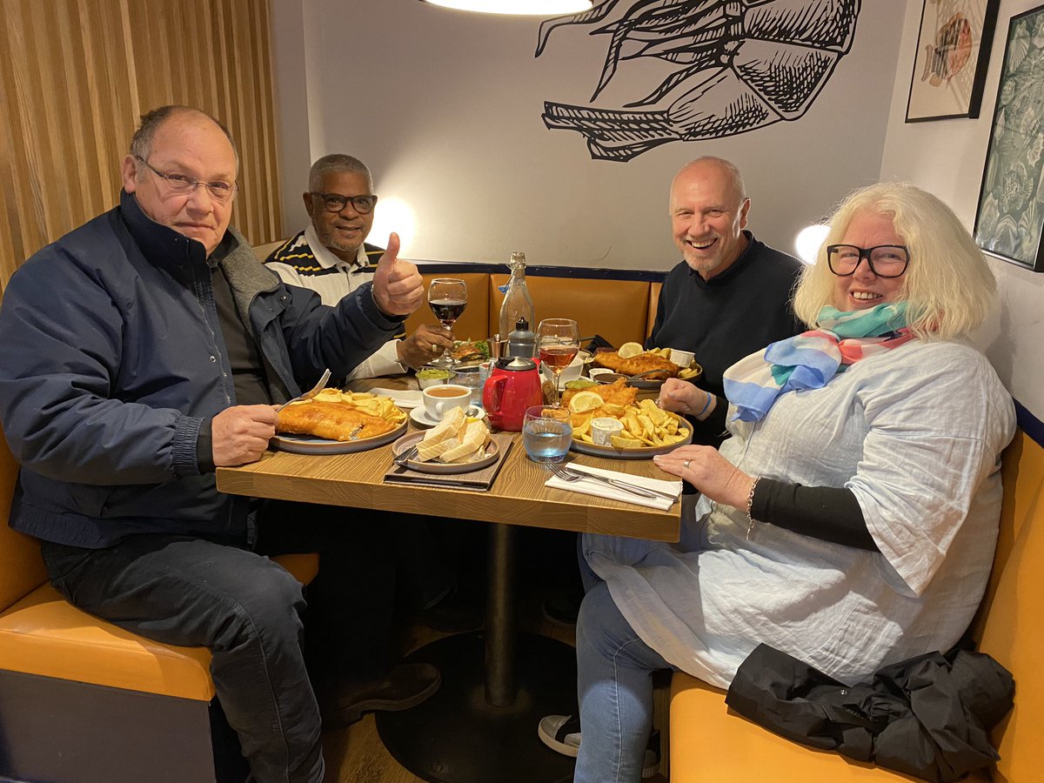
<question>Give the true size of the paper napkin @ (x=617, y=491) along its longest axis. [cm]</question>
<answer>The estimate for the length of the paper napkin @ (x=617, y=491) is 20.9 centimeters.</answer>
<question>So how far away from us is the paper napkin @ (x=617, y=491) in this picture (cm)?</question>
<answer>Measured from the camera, the paper napkin @ (x=617, y=491) is 154.9 centimeters away.</answer>
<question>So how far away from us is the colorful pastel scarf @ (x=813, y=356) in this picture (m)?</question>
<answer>The colorful pastel scarf @ (x=813, y=356) is at a depth of 1.705 meters.</answer>
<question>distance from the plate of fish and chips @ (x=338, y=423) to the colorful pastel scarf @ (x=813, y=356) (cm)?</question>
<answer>Between the plate of fish and chips @ (x=338, y=423) and the colorful pastel scarf @ (x=813, y=356), the distance is 82.1 centimeters.</answer>
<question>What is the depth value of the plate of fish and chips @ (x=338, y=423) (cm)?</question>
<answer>The distance between the lens and the plate of fish and chips @ (x=338, y=423) is 171.0 centimeters.</answer>
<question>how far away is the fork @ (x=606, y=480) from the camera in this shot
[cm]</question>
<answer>The depth of the fork @ (x=606, y=480) is 158.7 centimeters.</answer>
